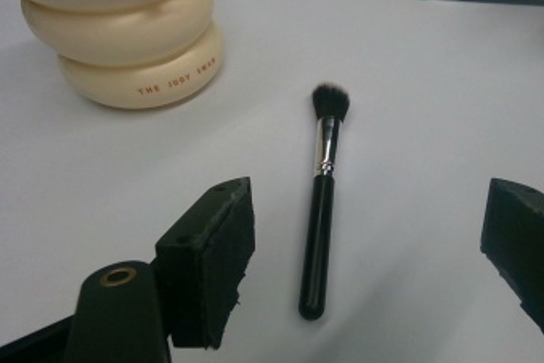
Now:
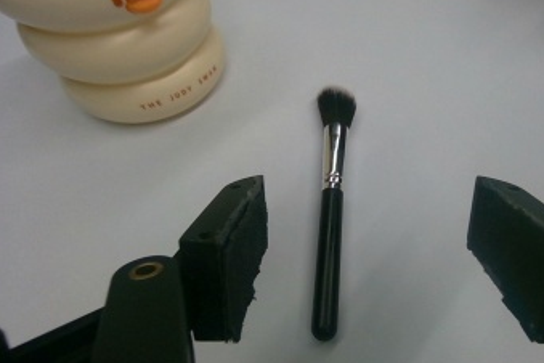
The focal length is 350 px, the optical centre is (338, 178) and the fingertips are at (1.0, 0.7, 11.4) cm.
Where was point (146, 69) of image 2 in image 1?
[146, 54]
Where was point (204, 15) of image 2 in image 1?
[207, 7]
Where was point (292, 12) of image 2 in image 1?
[291, 14]
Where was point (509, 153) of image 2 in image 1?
[501, 151]
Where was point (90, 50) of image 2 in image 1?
[91, 30]
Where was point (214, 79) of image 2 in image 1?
[212, 71]
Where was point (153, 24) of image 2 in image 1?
[157, 10]
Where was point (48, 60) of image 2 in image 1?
[48, 38]
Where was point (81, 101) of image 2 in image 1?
[77, 83]
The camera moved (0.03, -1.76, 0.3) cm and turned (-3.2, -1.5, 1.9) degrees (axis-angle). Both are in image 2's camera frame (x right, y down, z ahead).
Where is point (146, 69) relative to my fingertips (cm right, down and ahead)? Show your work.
Same point in image 1: (146, 54)
Lens distortion: small
With the camera's turn undone = (146, 54) rotated by (3.2, 1.5, -1.9) degrees = (150, 40)
Parallax in y = 40 − 69 = -29 px
Pixels from centre = 40 − 178 = -138 px
Depth = (focal length × move down − pixels from centre × move ahead) ÷ parallax = (350 × (-1.76) − (-138) × 0.3) ÷ (-29) = (-616 − (-41.4)) ÷ (-29) = -574.6 ÷ (-29) = 19.8 cm
Right of the camera = (x − centre x) × depth ÷ focal length = (146 − 338) × 19.8 ÷ 350 = -10.9 cm
Down from the camera = (y − centre y) × depth ÷ focal length = (69 − 178) × 19.8 ÷ 350 = -6.2 cm
From the fingertips = (right, down, depth) − fingertips = (-10.9, -6.2, 19.8) − (1.0, 0.7, 11.4) = (-11.9, -6.9, 8.4) cm
Would closing now pinch that exact spot? no
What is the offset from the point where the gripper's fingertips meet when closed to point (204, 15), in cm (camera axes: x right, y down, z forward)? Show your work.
Same point in image 1: (207, 7)
Lens distortion: small
With the camera's turn undone = (207, 7) rotated by (3.2, 1.5, -1.9) degrees = (208, -12)
Parallax in y = -12 − 15 = -27 px
Pixels from centre = -12 − 178 = -190 px
Depth = (focal length × move down − pixels from centre × move ahead) ÷ parallax = (350 × (-1.76) − (-190) × 0.3) ÷ (-27) = (-616 − (-57)) ÷ (-27) = -559 ÷ (-27) = 20.7 cm
Right of the camera ≈ -8.0 cm
Down from the camera ≈ -9.8 cm
From the fingertips = (right, down, depth) − fingertips = (-8.0, -9.8, 20.7) − (1.0, 0.7, 11.4) = (-9.0, -10.5, 9.3) cm
Would closing now pinch that exact spot? no
